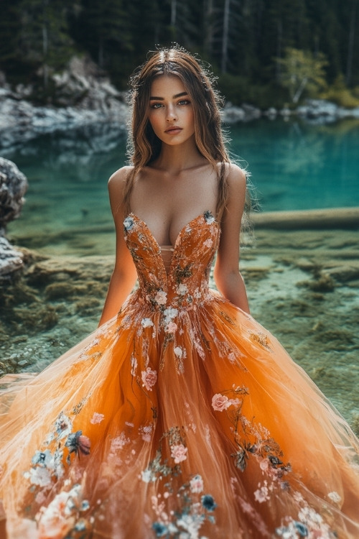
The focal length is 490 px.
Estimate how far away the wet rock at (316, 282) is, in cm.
435.5
